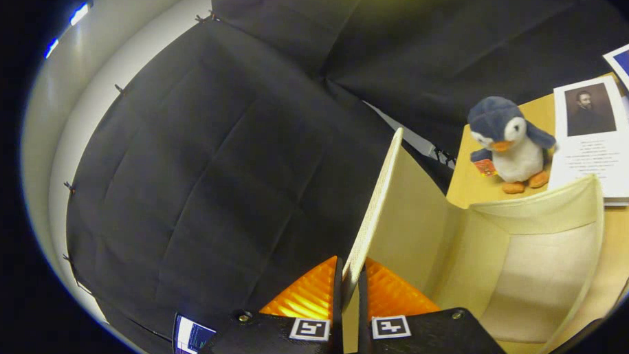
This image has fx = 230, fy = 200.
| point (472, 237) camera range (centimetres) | 22 |
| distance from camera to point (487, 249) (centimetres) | 22 |
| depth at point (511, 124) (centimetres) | 23 |
